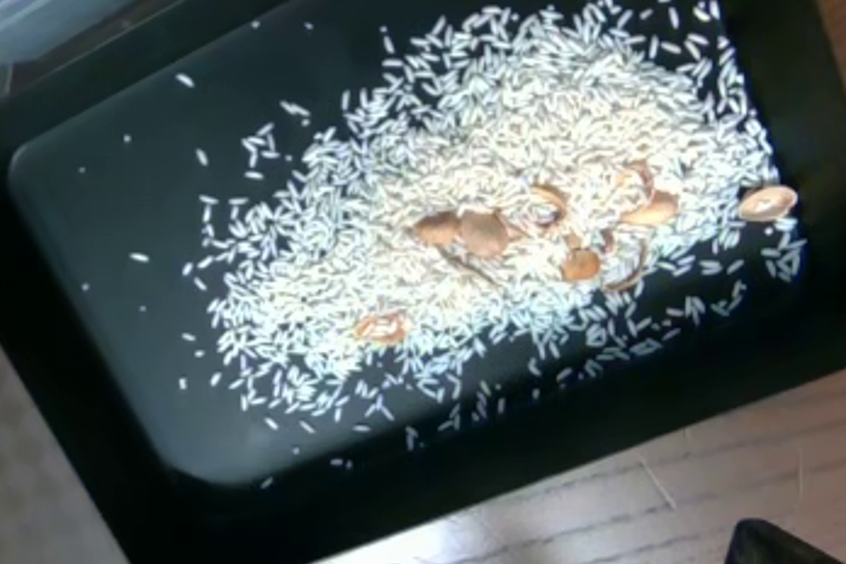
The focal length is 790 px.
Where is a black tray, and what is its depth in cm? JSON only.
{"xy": [54, 195], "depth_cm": 29.3}
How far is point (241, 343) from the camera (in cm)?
29.9
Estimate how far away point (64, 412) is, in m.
0.283
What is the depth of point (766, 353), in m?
0.266
